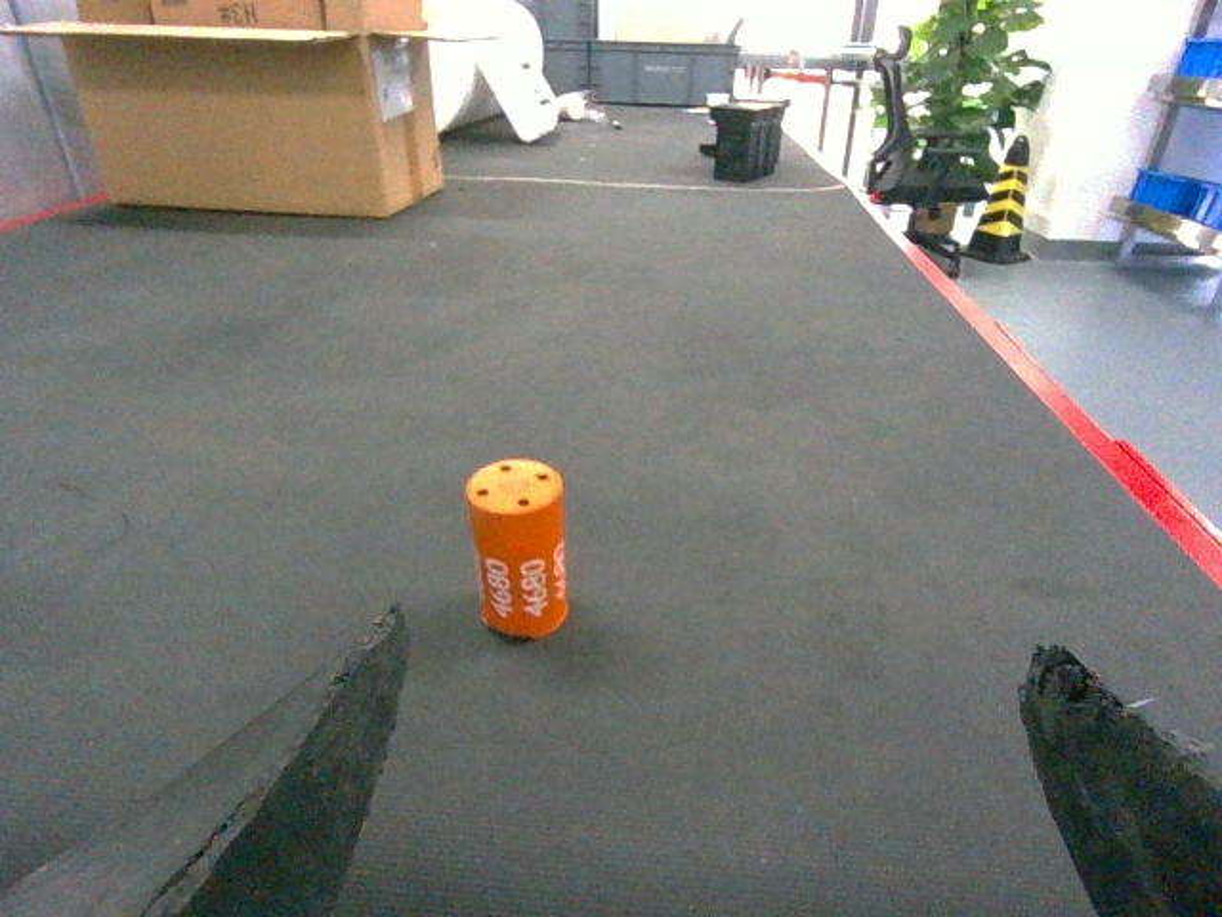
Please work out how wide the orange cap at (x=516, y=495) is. 4.1 cm
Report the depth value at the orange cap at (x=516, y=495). 35.4 cm
